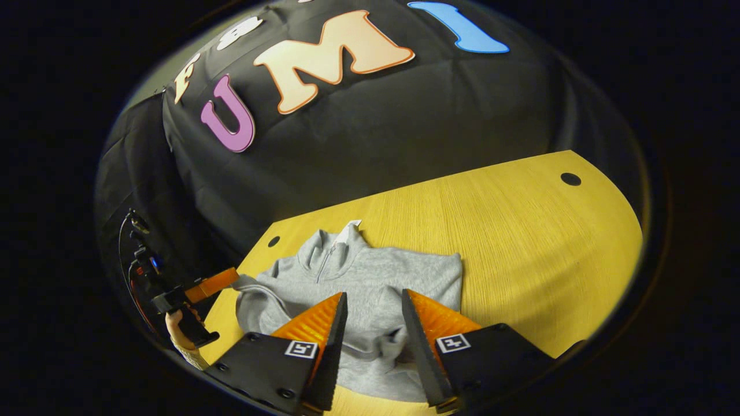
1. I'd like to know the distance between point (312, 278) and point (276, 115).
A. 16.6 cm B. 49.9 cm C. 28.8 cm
B
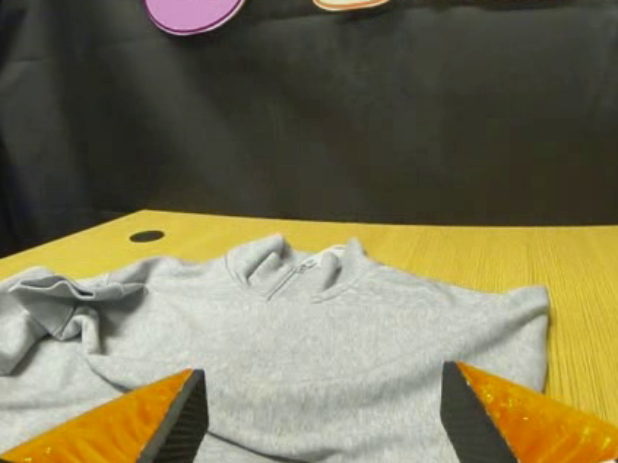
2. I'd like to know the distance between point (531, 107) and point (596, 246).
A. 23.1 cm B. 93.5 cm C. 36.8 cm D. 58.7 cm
A
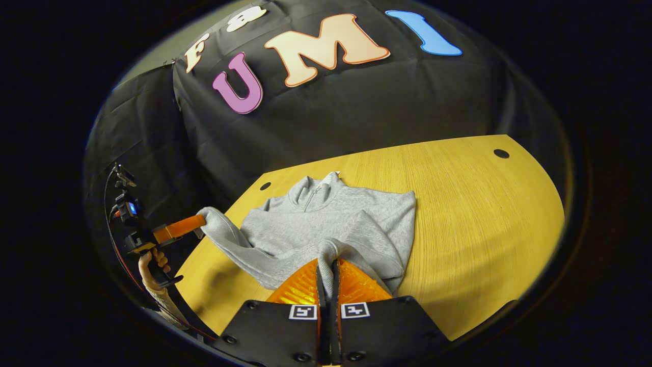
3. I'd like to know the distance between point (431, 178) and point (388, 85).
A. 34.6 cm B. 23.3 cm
A
